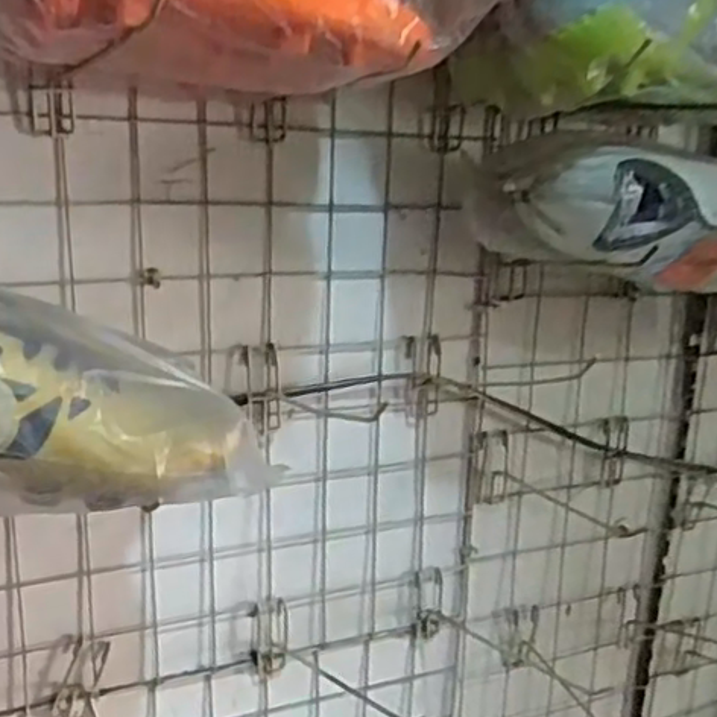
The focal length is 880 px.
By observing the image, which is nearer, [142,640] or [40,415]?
[40,415]

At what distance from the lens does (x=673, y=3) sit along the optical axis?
1.895ft

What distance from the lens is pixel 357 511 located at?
2.396 feet

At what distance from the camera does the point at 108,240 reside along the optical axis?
595mm

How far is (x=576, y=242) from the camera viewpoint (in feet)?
2.030

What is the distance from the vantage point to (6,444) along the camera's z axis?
40.0 centimetres

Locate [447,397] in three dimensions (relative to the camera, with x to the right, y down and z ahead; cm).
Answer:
(7.2, 3.5, 75.2)

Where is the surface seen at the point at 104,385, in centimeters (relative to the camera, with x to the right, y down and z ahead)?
(-12.9, 1.3, 43.6)

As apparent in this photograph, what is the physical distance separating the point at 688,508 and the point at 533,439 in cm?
24.0

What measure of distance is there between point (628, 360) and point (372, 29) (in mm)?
487

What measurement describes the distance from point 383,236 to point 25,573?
0.369 metres

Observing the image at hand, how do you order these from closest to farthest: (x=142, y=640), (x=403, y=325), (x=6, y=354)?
(x=6, y=354), (x=142, y=640), (x=403, y=325)

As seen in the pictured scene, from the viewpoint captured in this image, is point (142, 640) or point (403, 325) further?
point (403, 325)

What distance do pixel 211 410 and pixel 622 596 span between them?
0.609 metres

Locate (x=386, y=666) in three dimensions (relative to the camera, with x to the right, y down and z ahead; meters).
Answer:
(0.025, 0.277, 0.773)

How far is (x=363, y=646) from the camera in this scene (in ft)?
2.477

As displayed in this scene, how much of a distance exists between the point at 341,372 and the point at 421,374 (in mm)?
74

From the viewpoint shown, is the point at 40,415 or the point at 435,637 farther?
the point at 435,637

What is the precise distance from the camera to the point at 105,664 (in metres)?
0.627

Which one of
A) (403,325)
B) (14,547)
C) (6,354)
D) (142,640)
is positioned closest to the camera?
(6,354)

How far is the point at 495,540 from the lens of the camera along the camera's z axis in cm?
81.3

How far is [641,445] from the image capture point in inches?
35.31

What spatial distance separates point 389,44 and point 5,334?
0.243 meters
